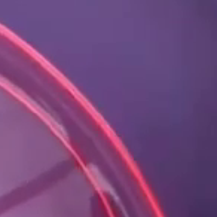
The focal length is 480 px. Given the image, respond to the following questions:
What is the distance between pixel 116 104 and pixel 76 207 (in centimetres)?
3.0

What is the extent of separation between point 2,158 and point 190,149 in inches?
1.82

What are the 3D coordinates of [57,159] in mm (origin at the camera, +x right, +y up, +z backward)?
(-12, -12, -113)

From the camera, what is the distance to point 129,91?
3.97 inches

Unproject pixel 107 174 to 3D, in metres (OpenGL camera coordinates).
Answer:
(0.000, -0.015, -0.110)

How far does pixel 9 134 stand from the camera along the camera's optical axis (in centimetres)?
11.4

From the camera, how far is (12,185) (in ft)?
0.389

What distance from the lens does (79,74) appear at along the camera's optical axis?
10.2cm

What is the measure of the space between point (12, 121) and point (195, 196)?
45 mm

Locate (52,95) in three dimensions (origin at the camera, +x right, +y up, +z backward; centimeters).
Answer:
(-1.2, 0.3, -10.6)

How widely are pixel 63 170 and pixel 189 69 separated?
3.9 cm

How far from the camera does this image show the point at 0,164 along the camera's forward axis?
0.386 feet

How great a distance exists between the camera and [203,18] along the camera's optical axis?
3.74 inches

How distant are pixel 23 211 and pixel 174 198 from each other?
40 millimetres

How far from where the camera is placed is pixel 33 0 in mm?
99

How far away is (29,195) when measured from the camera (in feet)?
0.389

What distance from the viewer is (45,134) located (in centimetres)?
11.2
